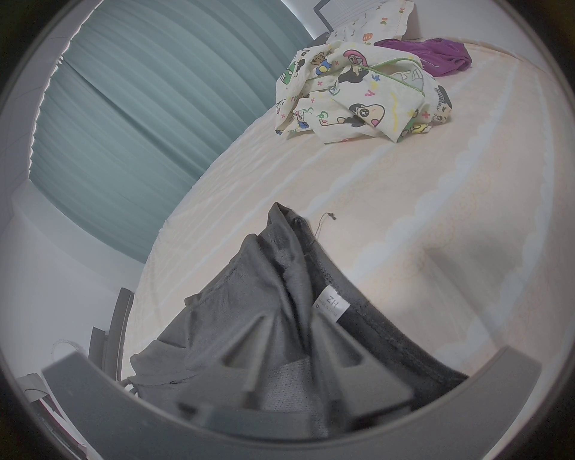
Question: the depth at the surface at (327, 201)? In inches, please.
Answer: Approx. 5.6 in.

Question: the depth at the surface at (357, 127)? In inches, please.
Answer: Approx. 5.7 in.

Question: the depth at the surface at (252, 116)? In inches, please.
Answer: Approx. 44.8 in.

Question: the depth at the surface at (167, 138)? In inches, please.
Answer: Approx. 40.5 in.

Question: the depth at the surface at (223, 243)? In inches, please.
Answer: Approx. 9.0 in.

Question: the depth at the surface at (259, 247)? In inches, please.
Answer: Approx. 6.5 in.

